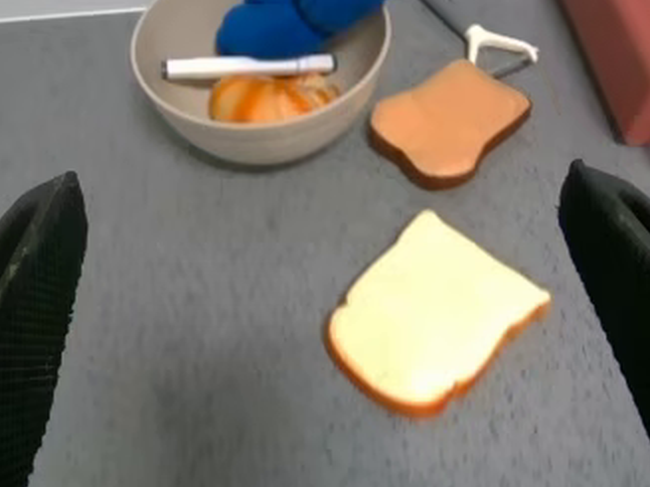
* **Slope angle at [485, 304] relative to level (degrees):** 1°
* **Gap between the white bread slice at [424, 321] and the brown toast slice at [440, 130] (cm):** 2.9 centimeters
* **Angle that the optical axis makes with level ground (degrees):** 59°
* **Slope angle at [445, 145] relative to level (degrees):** 3°
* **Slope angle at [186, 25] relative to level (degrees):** 64°
